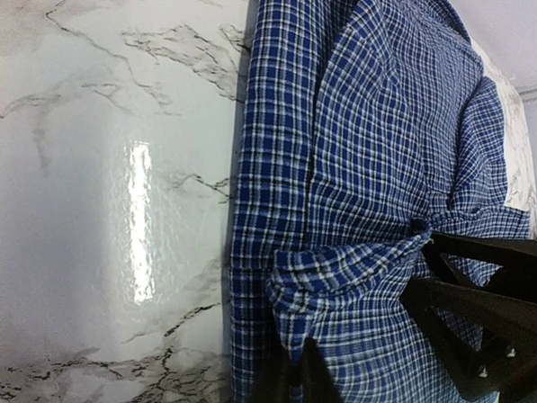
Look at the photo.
Query: Which direction, left or right, aligns the end effector with the plaid cloth seen at (372, 137)? Tell me briefly.
Result: Right, as far as I can tell.
Query: From the camera, how far is the plaid cloth seen at (372, 137)? Tell me briefly.
Result: Roughly 141 millimeters from the viewpoint.
Query: To aim the TCP right at the plaid cloth seen at (372, 137), is that up or down in the image? Tell me briefly.
Result: That's a move up.
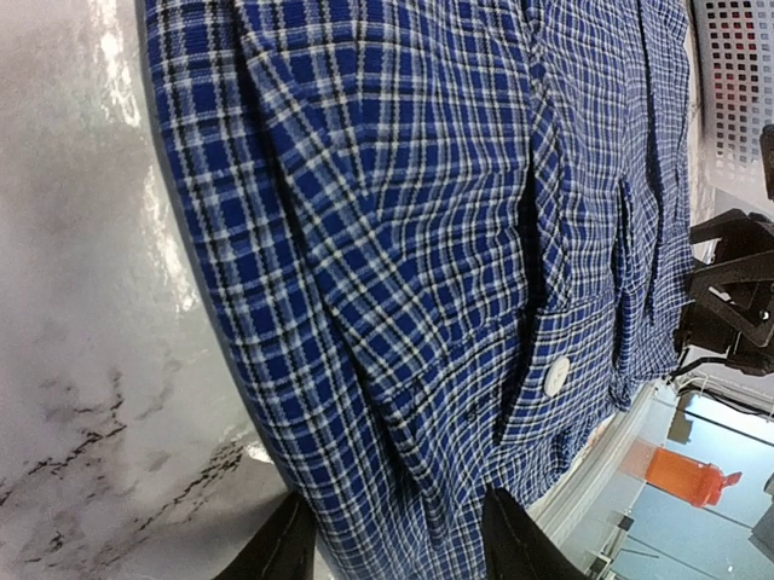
Query: From the camera, how far is the plaid cloth seen at (431, 190)? Tell me briefly.
Result: Roughly 80 millimeters from the viewpoint.
Query: To aim the TCP right at the plaid cloth seen at (431, 190), is that up or down in the image? Tell me briefly.
Result: That's a move up.
